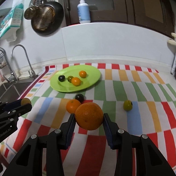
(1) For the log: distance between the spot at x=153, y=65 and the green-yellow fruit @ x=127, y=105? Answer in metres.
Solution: 0.386 meters
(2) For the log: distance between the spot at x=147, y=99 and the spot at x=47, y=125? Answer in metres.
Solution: 0.316 meters
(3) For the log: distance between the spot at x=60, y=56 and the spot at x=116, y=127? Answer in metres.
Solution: 0.492 meters
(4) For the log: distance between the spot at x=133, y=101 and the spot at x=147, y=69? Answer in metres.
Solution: 0.287 meters
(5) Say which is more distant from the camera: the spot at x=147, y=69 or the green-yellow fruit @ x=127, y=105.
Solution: the spot at x=147, y=69
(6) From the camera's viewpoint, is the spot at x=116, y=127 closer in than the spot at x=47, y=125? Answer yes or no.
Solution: yes
